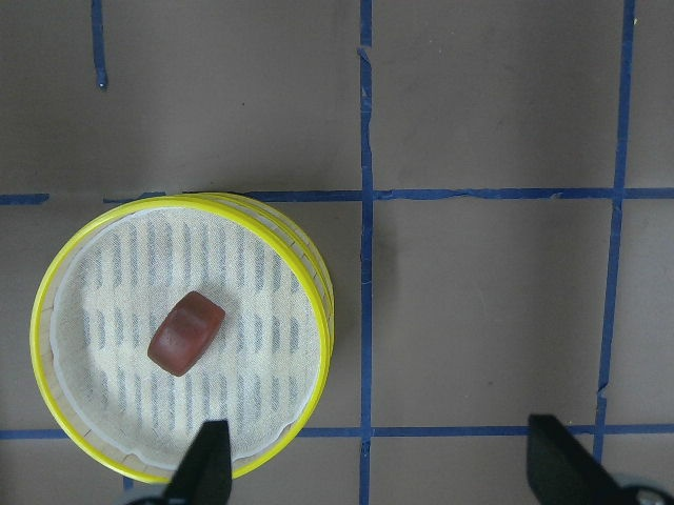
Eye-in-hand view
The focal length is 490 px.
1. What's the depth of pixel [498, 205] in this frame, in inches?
18.1 inches
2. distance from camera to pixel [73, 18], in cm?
43.7 centimeters
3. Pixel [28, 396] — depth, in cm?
49.1 centimeters
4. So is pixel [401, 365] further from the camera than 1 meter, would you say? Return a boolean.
False
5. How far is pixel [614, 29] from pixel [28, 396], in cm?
65.9 centimeters
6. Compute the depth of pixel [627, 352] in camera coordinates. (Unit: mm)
480 millimeters
